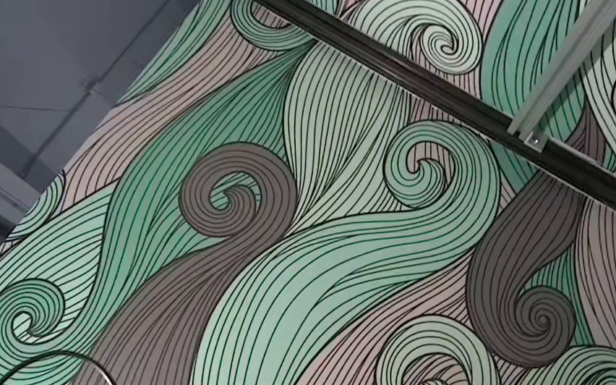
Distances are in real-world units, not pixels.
- Distance of point x=515, y=356 relative to point x=331, y=330?
- About 0.250 m
- Order point x=400, y=87 and point x=331, y=330 by distance to the camera: which is closest?
- Point x=331, y=330
- What is the distance between the camera and point x=147, y=212?
- About 0.714 m
- How far is point x=183, y=173 from me, looking through this camera?
- About 0.736 m
- Give me the range from the camera to point x=382, y=308.
- About 0.649 m
